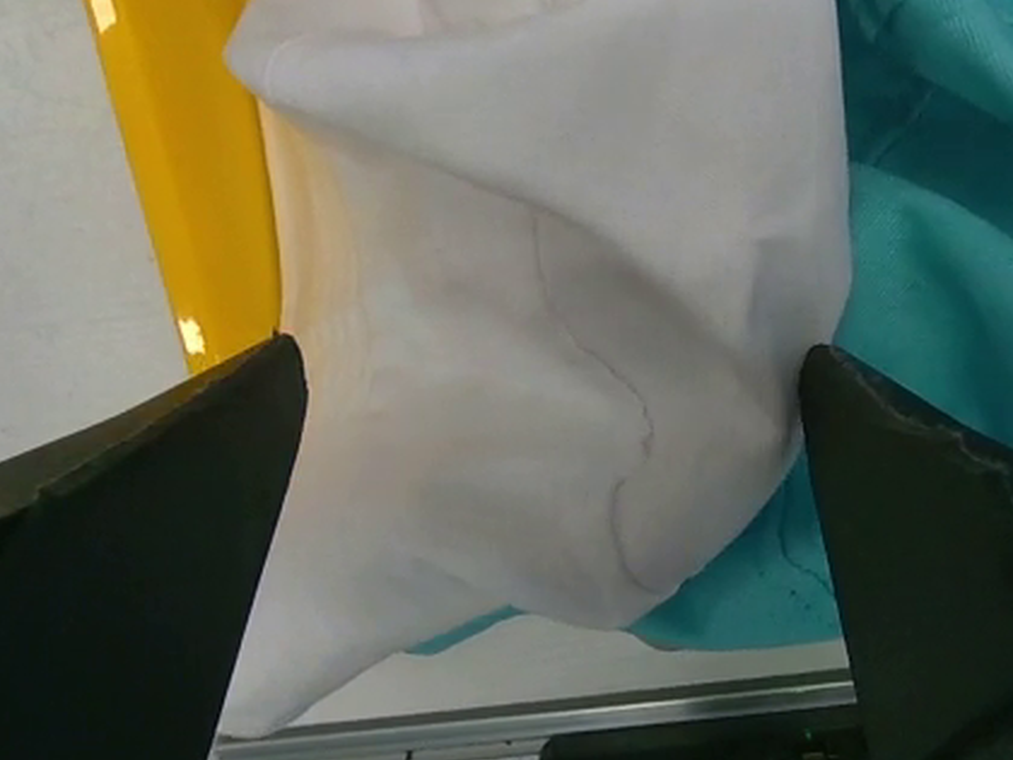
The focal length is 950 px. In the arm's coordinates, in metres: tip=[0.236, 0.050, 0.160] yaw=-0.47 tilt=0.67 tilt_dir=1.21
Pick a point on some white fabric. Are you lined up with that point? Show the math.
White fabric: at (536, 54)
Spot straight below the gripper: (562, 335)
Gap right in the image ≈ -0.002 m
Gap up in the image ≈ 0.048 m
Image right, in the arm's axes = (cos(yaw), sin(yaw)) = (cos(-0.47), sin(-0.47)) = (0.892, -0.453)
Image up, in the arm's axes = (-sin(yaw), cos(yaw)) = (0.453, 0.892)
Move = gap right * image right + gap up * image up = -0.002 * (0.892, -0.453) + 0.048 * (0.453, 0.892) = (0.020, 0.044) m
Goal = tip + move = (0.236, 0.050) + (0.020, 0.044) = (0.256, 0.094) m
Distance to move = sqrt(0.020^2 + 0.044^2) = 0.048 m
Lined up (within 0.02 m)? 0.048 >= 0.02, so no
